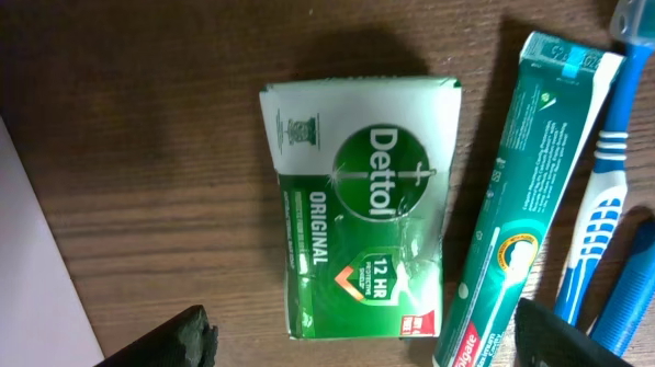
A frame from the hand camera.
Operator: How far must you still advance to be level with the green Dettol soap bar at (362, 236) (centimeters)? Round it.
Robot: 2 cm
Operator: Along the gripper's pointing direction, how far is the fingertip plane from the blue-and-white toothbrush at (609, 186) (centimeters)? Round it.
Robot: 4 cm
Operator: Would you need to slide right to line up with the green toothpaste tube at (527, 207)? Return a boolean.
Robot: true
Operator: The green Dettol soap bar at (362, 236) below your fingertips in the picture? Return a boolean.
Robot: false
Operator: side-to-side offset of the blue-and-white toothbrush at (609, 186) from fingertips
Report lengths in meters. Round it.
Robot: right: 0.09 m
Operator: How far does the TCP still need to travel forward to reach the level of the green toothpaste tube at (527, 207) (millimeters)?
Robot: 35 mm
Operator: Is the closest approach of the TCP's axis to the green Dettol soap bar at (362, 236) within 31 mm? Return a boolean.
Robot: true
